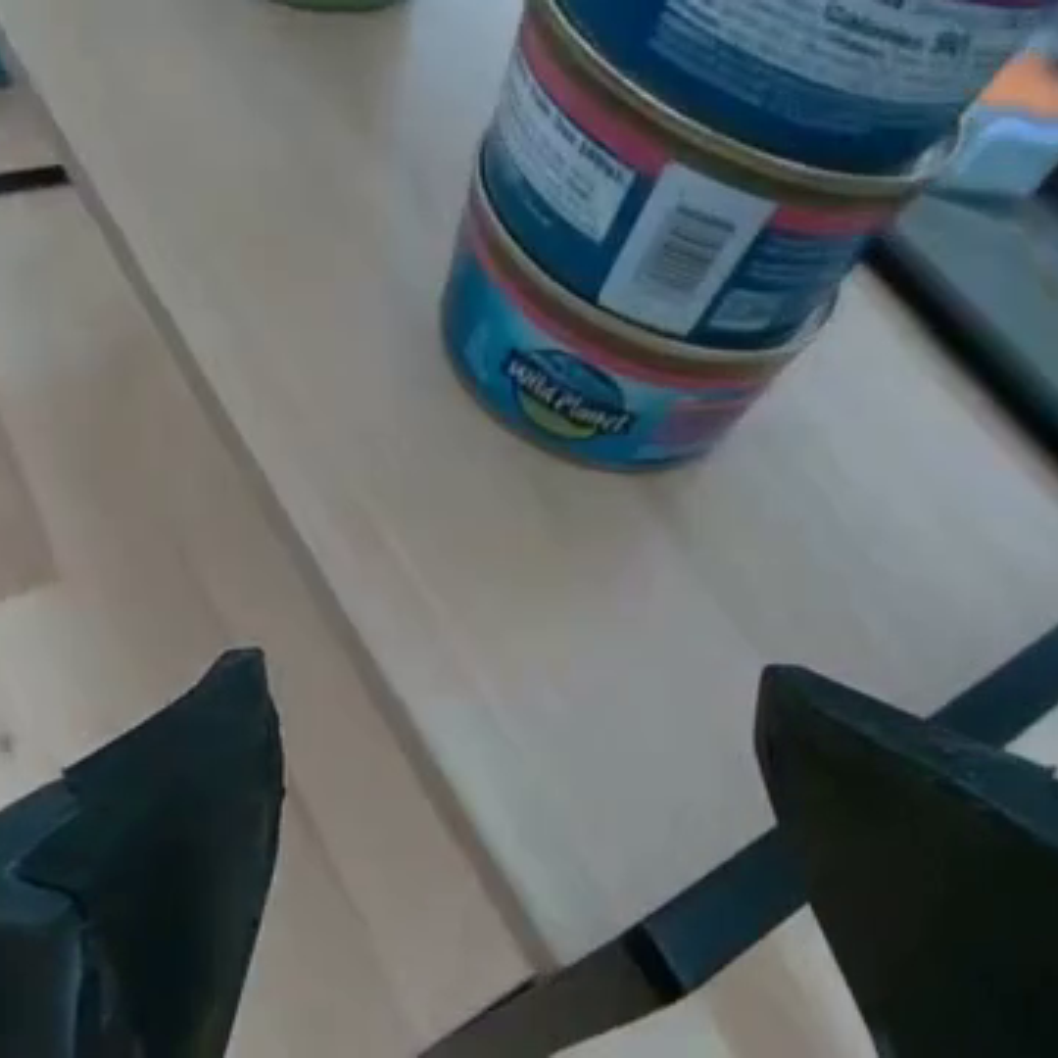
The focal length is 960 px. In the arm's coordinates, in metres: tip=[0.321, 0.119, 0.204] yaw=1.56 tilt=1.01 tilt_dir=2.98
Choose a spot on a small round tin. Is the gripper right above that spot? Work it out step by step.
Small round tin: at (700, 233)
Spot straight below the gripper: (311, 1017)
Gap right in the picture ≈ 0.032 m
Gap up in the picture ≈ 0.087 m
Picture right, in the arm's axes = (cos(yaw), sin(yaw)) = (cos(1.56), sin(1.56)) = (0.011, 1.000)
Picture up, in the arm's axes = (-sin(yaw), cos(yaw)) = (-1.000, 0.011)
Move = gap right × picture right + gap up × picture up = 0.032 × (0.011, 1.000) + 0.087 × (-1.000, 0.011) = (-0.087, 0.033) m
Goal = tip + move = (0.321, 0.119) + (-0.087, 0.033) = (0.234, 0.152) m
Distance to move = √((-0.087)² + 0.033²) = 0.093 m
Lined up (within 0.02 m)? 0.093 ≥ 0.02, so no
